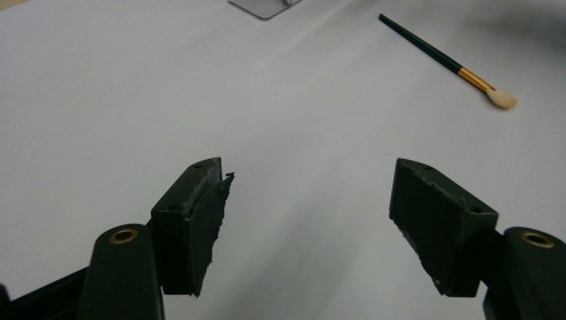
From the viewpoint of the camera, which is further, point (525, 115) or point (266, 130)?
point (525, 115)

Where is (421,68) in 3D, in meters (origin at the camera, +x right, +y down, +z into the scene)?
(0.133, -0.088, 0.277)

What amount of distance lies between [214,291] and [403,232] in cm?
11.2

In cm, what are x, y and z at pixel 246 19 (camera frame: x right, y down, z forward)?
(-3.8, -14.7, 30.1)

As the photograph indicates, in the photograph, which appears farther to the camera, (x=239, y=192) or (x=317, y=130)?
(x=317, y=130)

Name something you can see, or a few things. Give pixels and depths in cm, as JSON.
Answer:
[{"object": "loose brush", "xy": [441, 56], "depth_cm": 28.2}]

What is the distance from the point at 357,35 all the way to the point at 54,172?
288 mm

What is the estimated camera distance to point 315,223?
7.30 inches

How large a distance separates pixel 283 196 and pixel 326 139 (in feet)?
0.195

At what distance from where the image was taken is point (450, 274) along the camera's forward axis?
73mm

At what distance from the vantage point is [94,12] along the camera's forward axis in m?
0.290

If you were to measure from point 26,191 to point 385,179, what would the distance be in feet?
0.779

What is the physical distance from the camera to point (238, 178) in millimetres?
199

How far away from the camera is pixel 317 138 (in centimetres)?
22.3

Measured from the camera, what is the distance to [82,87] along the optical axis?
234 mm

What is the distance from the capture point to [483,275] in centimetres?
7.1

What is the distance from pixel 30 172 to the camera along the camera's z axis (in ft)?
0.621

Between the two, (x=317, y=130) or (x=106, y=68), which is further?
(x=106, y=68)
